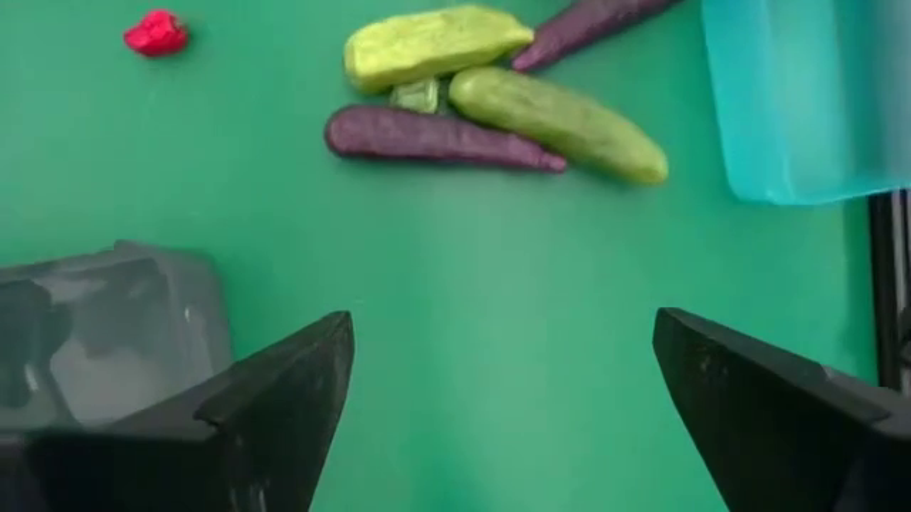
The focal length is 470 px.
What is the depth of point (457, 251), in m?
0.350
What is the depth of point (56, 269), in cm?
30.7
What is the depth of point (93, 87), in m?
0.334
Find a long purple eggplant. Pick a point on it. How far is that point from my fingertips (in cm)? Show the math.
Where the fingertips would meet: pixel (505, 335), depth ≈ 10.9 cm
Long purple eggplant: pixel (372, 132), depth ≈ 30.6 cm
Forward = object depth - fingertip depth = 30.6 - 10.9 = 19.7 cm
Right of the fingertips ≈ -6.7 cm
Down from the fingertips ≈ -9.8 cm
Straight-line distance = sqrt(forward^2 + right^2 + down^2) = sqrt(19.7^2 + (-6.7)^2 + (-9.8)^2) = 23.0 cm
